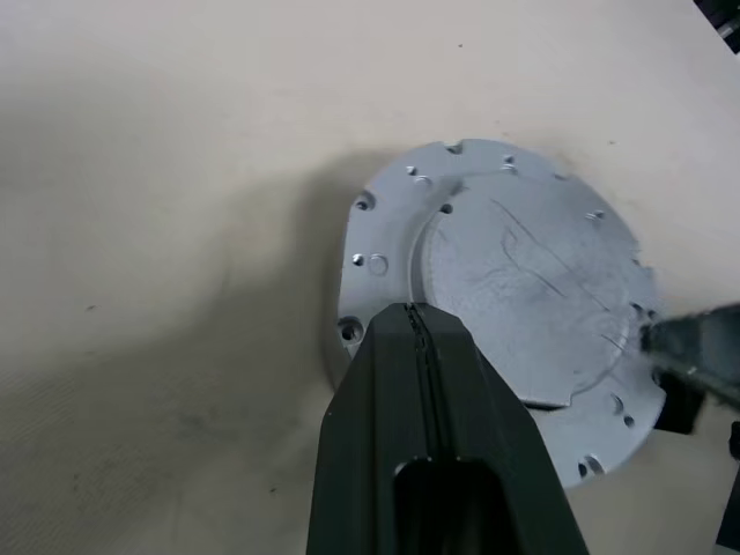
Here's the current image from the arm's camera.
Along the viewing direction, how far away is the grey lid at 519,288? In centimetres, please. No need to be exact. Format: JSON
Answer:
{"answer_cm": 12}
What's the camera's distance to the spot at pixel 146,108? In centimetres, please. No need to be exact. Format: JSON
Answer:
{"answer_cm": 13}
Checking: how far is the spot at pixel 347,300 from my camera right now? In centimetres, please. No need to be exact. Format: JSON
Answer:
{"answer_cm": 11}
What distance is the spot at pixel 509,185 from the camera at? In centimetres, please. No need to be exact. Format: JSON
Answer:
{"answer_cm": 13}
